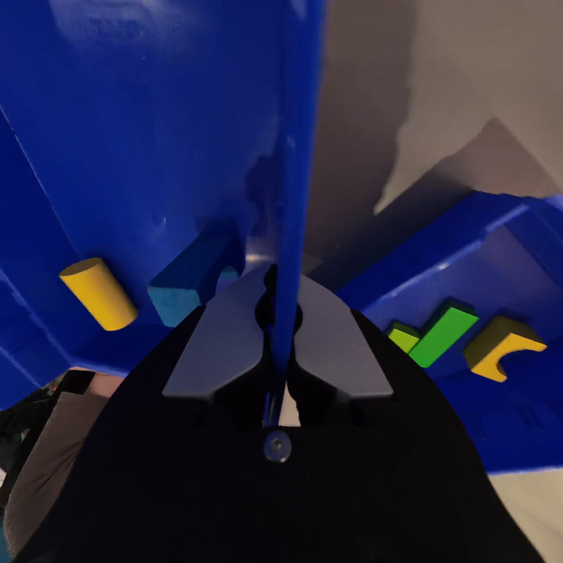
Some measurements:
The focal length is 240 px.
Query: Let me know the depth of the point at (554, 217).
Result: Relative to the camera, the point at (554, 217) sits at a depth of 4.9 inches.
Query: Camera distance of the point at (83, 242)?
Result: The z-distance from the camera to the point at (83, 242) is 7.7 inches.
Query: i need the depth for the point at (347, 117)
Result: Judging by eye, the point at (347, 117) is 8.1 inches from the camera.
